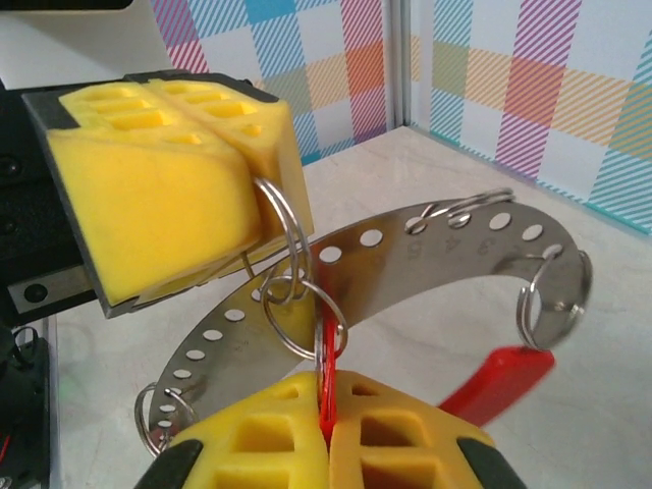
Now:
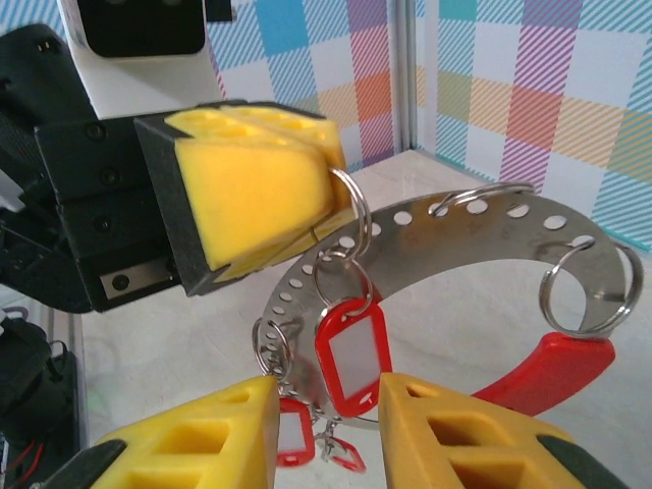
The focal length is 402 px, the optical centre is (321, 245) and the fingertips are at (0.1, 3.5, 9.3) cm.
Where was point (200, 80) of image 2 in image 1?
[134, 44]
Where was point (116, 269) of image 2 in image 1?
[29, 277]
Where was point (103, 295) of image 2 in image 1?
[12, 310]
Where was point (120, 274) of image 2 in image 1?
[35, 283]
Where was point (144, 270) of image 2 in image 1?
[66, 277]
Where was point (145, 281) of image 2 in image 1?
[68, 291]
